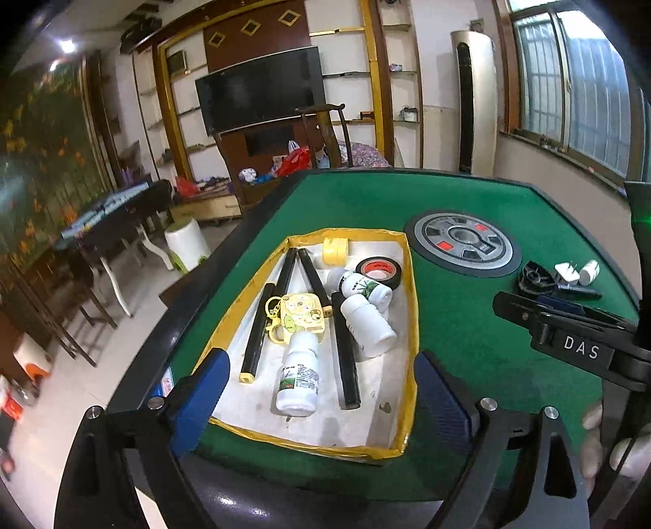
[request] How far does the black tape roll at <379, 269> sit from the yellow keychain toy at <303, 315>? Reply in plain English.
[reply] Measured in 3D, the distance from the yellow keychain toy at <303, 315> to the black tape roll at <379, 269> is 128 millimeters.
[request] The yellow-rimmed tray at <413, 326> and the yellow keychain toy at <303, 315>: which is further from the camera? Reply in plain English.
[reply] Of the yellow-rimmed tray at <413, 326> and the yellow keychain toy at <303, 315>, the one sitting further away is the yellow keychain toy.
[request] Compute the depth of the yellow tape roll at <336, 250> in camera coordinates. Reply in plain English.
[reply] The depth of the yellow tape roll at <336, 250> is 343 millimeters.
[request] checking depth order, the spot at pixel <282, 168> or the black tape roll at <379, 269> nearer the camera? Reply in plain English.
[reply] Between the black tape roll at <379, 269> and the spot at pixel <282, 168>, the nearer to the camera turns out to be the black tape roll at <379, 269>.
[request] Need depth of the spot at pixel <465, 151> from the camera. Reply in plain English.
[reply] The image puts the spot at pixel <465, 151> at a depth of 1609 millimeters.
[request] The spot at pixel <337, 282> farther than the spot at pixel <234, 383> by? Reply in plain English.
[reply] Measured from the camera, the spot at pixel <337, 282> sits behind the spot at pixel <234, 383> by 77 millimeters.
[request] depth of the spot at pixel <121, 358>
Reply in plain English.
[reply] From the lens, the spot at pixel <121, 358> is about 1148 millimeters away.
